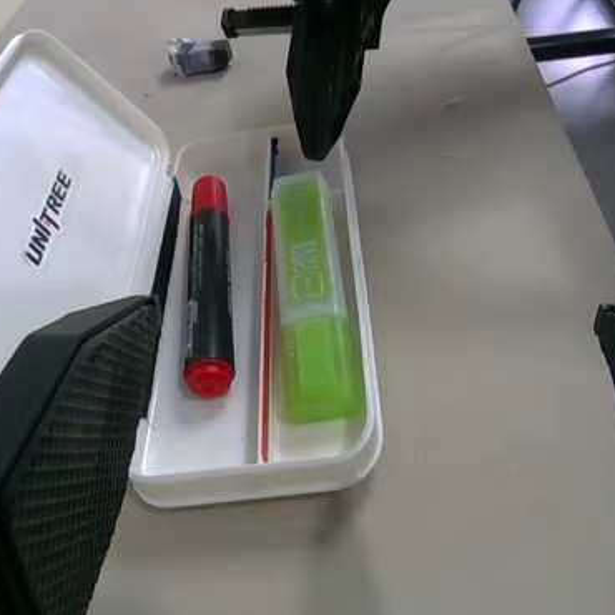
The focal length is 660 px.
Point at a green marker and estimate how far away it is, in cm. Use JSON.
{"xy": [321, 361], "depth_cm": 23.2}
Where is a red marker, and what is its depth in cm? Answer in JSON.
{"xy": [210, 334], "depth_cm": 24.7}
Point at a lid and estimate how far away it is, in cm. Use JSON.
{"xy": [29, 220], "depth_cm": 23.9}
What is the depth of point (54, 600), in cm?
6.6
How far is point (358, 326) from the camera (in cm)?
24.9
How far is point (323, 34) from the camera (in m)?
0.272
